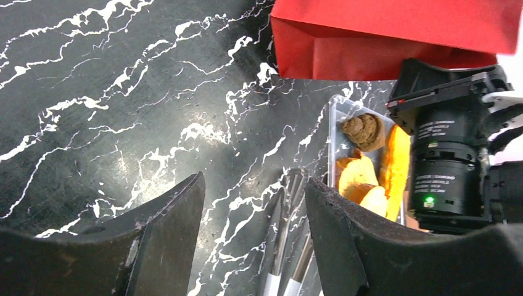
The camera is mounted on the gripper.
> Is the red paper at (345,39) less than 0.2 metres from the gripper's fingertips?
no
